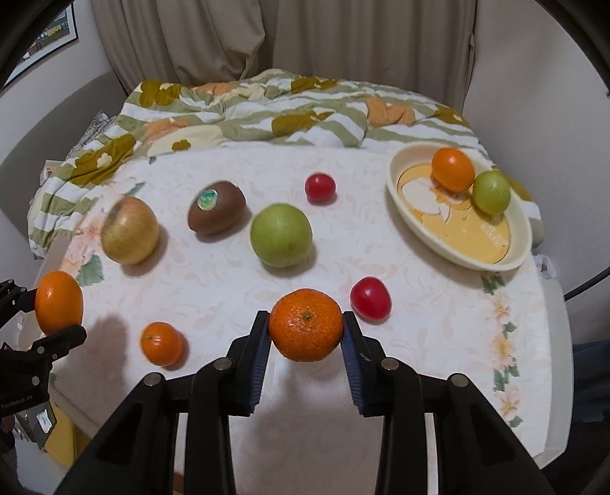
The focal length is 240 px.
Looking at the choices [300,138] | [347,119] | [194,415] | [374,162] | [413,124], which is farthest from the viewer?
[413,124]

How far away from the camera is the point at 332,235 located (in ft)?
0.754

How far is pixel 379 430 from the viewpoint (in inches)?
5.10

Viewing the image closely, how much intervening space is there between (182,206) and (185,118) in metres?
0.736

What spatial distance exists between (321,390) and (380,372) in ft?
0.339

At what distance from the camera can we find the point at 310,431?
132mm

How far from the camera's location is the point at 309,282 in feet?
0.663

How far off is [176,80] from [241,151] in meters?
1.314

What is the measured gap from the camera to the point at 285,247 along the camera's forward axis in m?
0.179

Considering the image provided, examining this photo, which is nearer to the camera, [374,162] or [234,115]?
[374,162]

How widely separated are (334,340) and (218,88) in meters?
1.149

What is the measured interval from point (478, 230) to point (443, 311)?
0.387 ft

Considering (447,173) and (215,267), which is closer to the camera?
(215,267)

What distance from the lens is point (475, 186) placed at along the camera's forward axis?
224 mm

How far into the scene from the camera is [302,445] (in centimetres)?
12.6

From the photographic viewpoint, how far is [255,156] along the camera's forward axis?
0.311 m

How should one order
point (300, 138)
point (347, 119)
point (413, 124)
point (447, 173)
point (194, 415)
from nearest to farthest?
point (194, 415) < point (447, 173) < point (300, 138) < point (347, 119) < point (413, 124)

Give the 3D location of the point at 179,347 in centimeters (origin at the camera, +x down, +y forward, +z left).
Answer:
(7.9, 15.9, 10.0)

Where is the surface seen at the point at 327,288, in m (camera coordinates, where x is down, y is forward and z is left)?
(0.034, 0.199, -0.019)

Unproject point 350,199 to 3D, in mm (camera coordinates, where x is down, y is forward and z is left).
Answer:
(-54, 257, -50)

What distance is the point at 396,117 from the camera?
72.6 cm

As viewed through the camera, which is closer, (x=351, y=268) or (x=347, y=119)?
(x=351, y=268)

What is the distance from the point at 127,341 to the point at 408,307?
262 mm
